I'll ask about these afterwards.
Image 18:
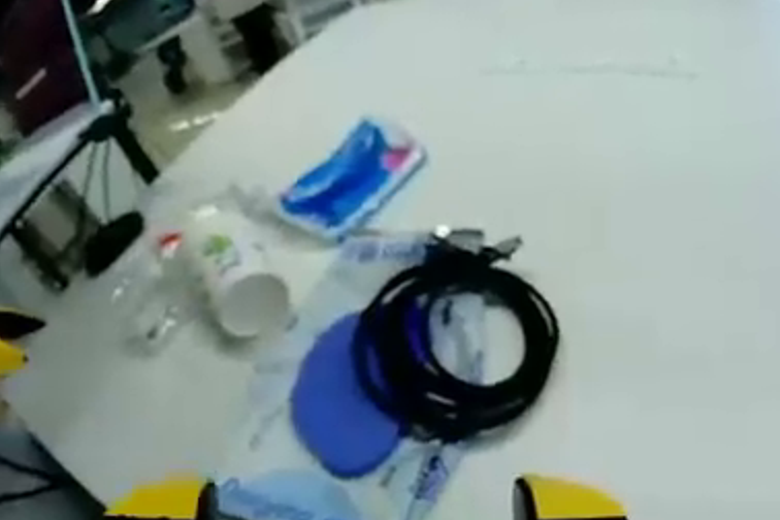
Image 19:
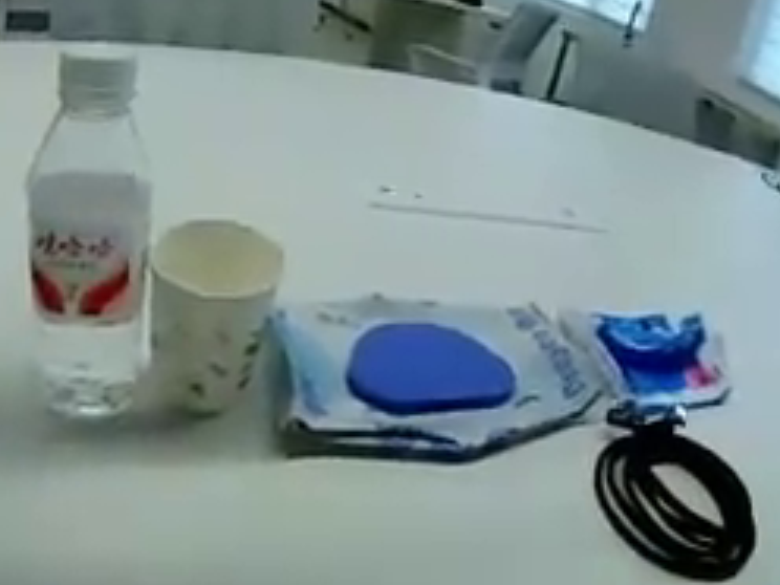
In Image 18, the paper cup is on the left.
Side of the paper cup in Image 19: left.
